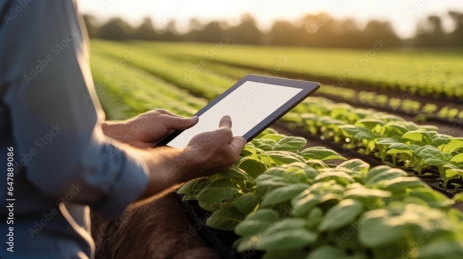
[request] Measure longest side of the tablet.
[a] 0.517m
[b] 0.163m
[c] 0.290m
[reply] c
